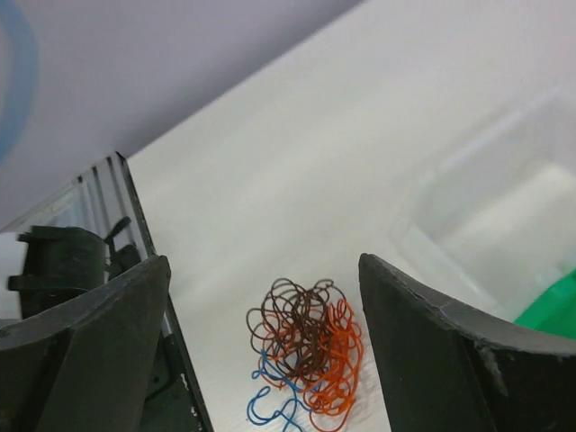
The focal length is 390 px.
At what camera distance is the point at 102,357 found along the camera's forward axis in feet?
0.285

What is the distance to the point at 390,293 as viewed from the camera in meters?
0.115

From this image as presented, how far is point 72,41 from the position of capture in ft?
1.645

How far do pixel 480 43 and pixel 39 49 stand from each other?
0.561 metres

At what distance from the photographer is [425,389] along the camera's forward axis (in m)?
0.090

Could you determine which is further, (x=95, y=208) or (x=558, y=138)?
(x=95, y=208)

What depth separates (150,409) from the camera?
0.373 metres

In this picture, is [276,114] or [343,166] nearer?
[343,166]

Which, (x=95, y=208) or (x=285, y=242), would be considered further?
(x=95, y=208)

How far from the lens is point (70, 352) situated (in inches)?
2.87

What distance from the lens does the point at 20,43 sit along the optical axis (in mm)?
475

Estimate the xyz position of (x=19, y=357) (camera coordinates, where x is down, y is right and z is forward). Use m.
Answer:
(0.022, -0.042, 0.058)

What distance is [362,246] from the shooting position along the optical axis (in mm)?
395

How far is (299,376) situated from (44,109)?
1.662 feet

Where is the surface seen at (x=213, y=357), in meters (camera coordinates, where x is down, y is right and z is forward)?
(0.141, -0.074, 0.383)

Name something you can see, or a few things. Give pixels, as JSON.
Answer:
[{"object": "blue cable", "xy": [22, 85]}]

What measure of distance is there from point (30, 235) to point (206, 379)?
0.691 feet

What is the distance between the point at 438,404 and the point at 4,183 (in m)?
0.693
